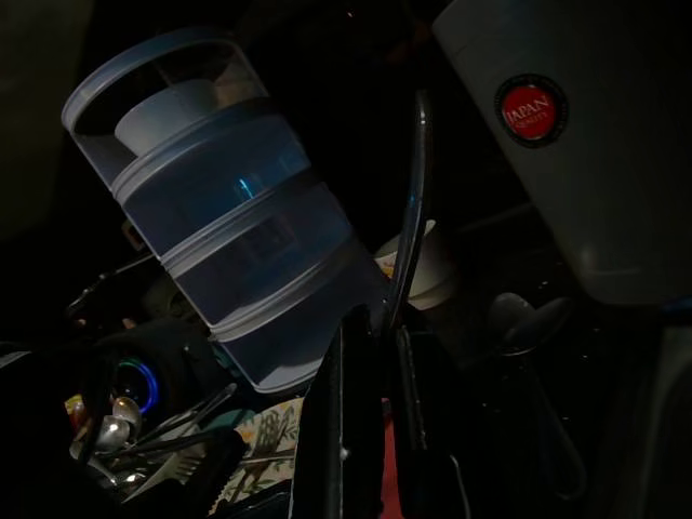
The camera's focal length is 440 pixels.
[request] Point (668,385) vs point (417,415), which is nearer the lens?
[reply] point (417,415)
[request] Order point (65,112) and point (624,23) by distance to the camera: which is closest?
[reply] point (624,23)
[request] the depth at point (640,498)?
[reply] 21.5 cm
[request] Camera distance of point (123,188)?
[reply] 50.3 cm
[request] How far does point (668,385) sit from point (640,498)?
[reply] 8.6 cm
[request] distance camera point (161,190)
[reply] 49.5 cm
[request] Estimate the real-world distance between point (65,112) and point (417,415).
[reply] 57.3 cm
